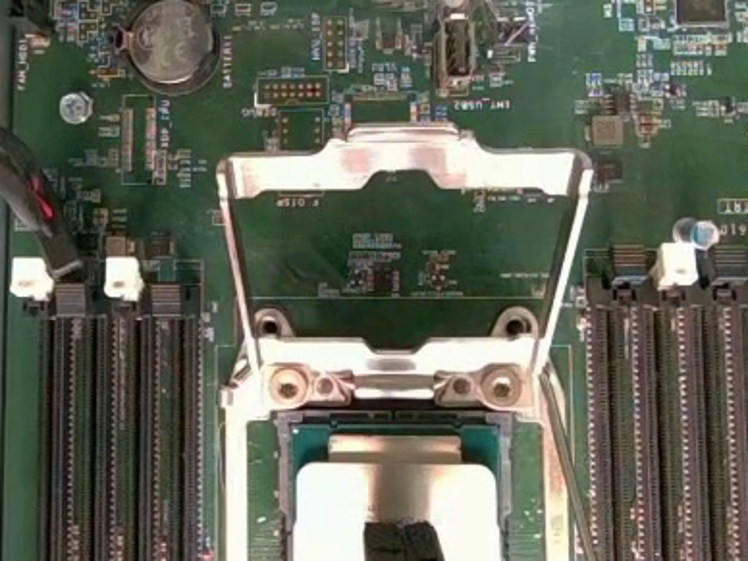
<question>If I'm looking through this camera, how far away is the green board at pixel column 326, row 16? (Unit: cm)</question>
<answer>approximately 18.1 centimetres</answer>
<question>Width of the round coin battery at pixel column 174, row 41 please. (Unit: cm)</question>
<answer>approximately 2.2 centimetres</answer>
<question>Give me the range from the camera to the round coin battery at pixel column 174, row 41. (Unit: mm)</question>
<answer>approximately 178 millimetres</answer>
